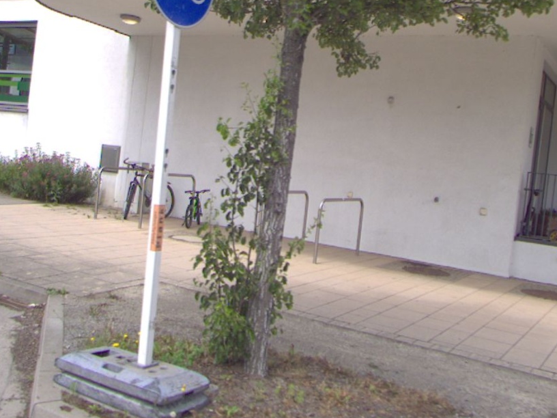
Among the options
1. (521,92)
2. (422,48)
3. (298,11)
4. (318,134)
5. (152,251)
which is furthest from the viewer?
(318,134)

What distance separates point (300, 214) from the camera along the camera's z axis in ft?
39.9

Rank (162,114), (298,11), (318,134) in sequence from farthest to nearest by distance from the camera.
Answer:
1. (162,114)
2. (318,134)
3. (298,11)

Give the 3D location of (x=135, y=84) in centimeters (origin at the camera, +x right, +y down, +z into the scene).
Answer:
(-305, -255, 1418)

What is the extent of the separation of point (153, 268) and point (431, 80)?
5.59 m

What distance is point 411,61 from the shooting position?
1114 cm

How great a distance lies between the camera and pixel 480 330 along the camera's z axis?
6791 millimetres

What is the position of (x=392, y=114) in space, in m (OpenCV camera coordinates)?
(1.92, -1.53, 11.29)

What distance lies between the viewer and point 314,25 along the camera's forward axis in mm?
4332

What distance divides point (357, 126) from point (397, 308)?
4.89 meters

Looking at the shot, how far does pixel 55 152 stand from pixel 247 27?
37.4 feet

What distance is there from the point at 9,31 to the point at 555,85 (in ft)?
45.8

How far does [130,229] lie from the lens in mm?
11247

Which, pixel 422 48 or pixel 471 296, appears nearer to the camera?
pixel 471 296

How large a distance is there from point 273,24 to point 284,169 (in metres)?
1.14

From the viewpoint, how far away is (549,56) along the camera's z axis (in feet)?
36.5

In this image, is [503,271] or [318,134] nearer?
[503,271]

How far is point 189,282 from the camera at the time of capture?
24.9 feet

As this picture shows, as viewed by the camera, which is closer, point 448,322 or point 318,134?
point 448,322

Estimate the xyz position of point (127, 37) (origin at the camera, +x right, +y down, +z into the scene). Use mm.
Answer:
(-3242, -3535, 14291)

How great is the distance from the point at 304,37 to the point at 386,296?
4373mm

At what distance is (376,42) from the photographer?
1139cm

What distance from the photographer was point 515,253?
34.1ft
